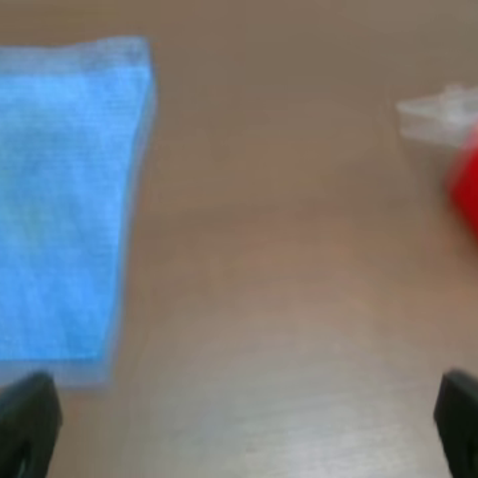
forward distance from fingertips along the tool axis to the cloth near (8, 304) - 14.9 centimetres
end effector lateral offset to the cloth - 15.8 centimetres to the left
